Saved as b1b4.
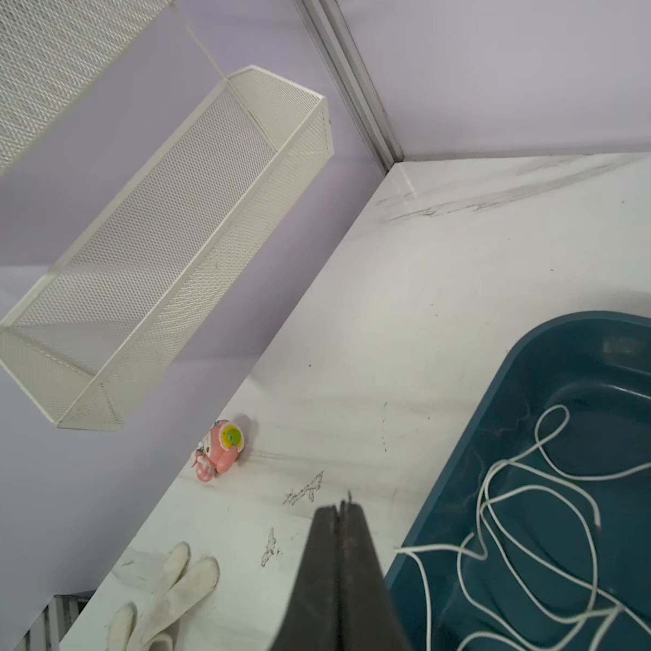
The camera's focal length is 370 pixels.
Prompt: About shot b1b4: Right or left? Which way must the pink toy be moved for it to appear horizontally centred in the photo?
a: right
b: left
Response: a

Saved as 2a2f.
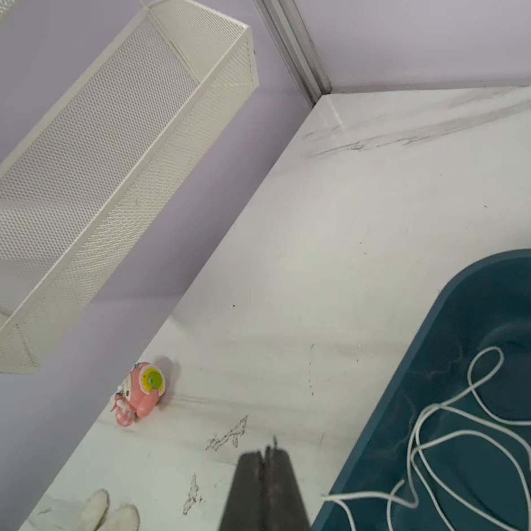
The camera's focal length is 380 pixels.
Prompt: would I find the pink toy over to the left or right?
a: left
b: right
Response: a

